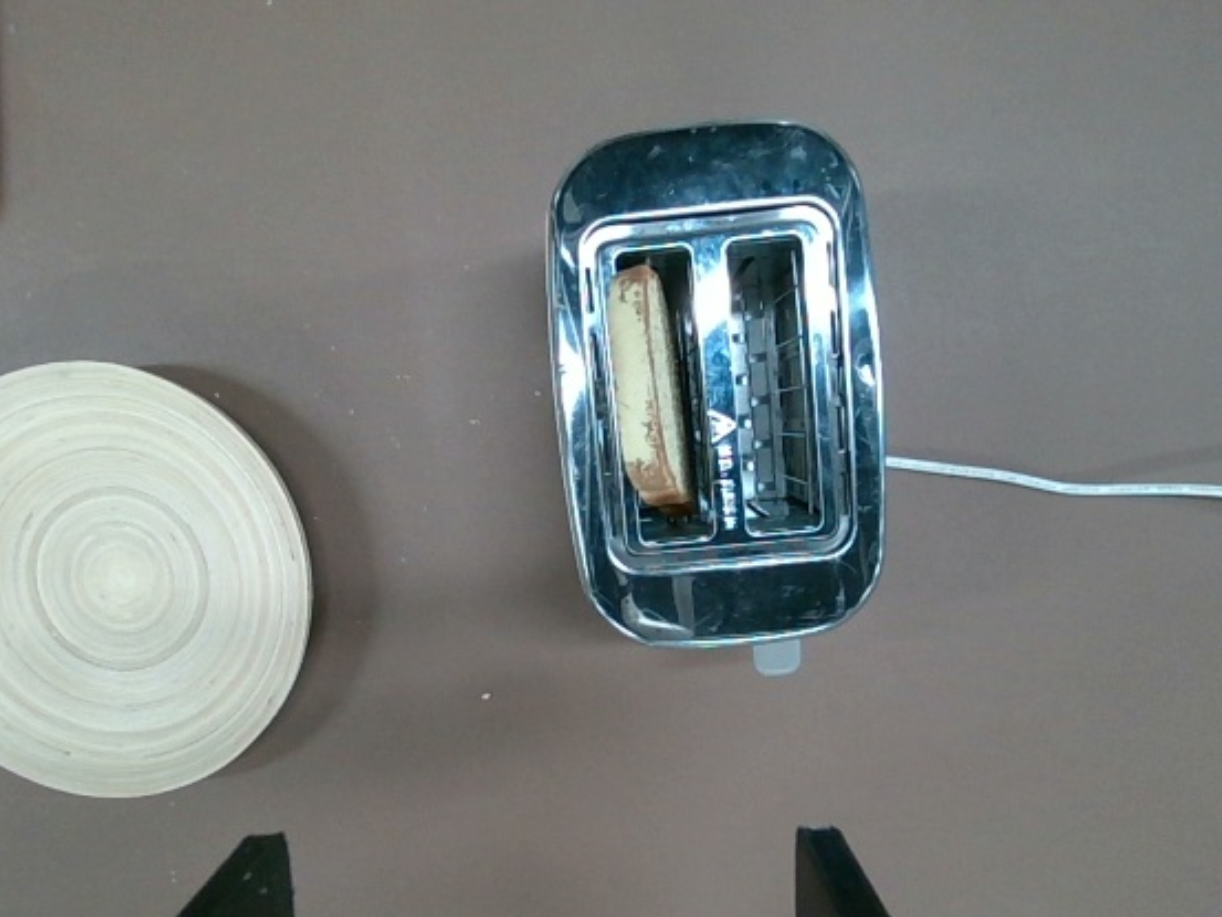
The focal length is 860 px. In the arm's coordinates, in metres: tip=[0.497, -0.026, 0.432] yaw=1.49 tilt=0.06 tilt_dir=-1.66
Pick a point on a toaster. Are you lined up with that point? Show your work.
Toaster: at (721, 177)
Going straight down, the gripper lands at: (608, 596)
Error right in the image ~ 0.053 m
Error up in the image ~ 0.195 m
Image right, in the arm's axes = (cos(yaw), sin(yaw)) = (cos(1.49), sin(1.49)) = (0.081, 0.997)
Image up, in the arm's axes = (-sin(yaw), cos(yaw)) = (-0.997, 0.081)
Move = error right * image right + error up * image up = 0.053 * (0.081, 0.997) + 0.195 * (-0.997, 0.081) = (-0.190, 0.069) m
Target = tip + move = (0.497, -0.026) + (-0.190, 0.069) = (0.307, 0.043) m
Distance to move = sqrt((-0.190)**2 + 0.069**2) = 0.202 m
Lined up (within 0.02 m)? 0.202 >= 0.02, so no
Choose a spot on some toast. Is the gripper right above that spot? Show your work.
Toast: at (644, 418)
Going straight down, the gripper lands at: (608, 596)
Error right in the image ~ 0.018 m
Error up in the image ~ 0.086 m
Image right, in the arm's axes = (cos(yaw), sin(yaw)) = (cos(1.49), sin(1.49)) = (0.081, 0.997)
Image up, in the arm's axes = (-sin(yaw), cos(yaw)) = (-0.997, 0.081)
Move = error right * image right + error up * image up = 0.018 * (0.081, 0.997) + 0.086 * (-0.997, 0.081) = (-0.084, 0.025) m
Target = tip + move = (0.497, -0.026) + (-0.084, 0.025) = (0.413, -0.001) m
Distance to move = sqrt((-0.084)**2 + 0.025**2) = 0.088 m
Lined up (within 0.02 m)? 0.088 >= 0.02, so no
